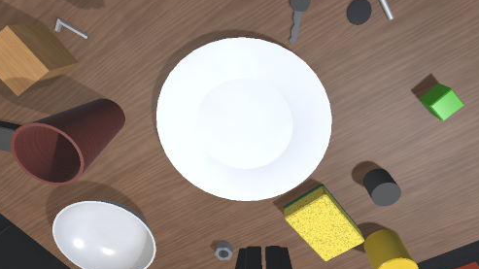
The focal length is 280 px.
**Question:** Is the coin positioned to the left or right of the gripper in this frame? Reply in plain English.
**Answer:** The answer is right.

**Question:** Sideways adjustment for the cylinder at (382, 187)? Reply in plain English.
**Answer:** About 0.153 metres right.

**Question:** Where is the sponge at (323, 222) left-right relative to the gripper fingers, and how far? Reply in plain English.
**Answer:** Maybe 0.085 metres right.

